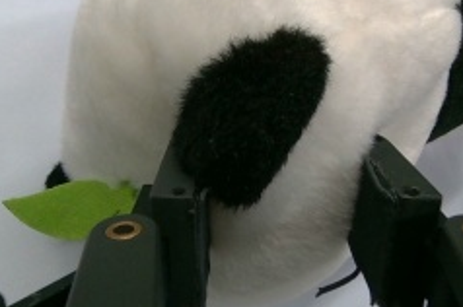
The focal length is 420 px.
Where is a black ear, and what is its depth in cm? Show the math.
Location: (249, 115)
Opposite edges: (199, 183), (294, 29)
Apparent span = √((294 - 199)² + (183 - 29)²) = 181 px
Actual span ≈ 3.6 cm
Distance from the camera = focal length × actual span / apparent span = 420 × 3.6 / 181 = 8.4 cm
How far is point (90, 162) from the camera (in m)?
0.138
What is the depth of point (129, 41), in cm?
11.4
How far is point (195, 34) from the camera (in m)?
0.103
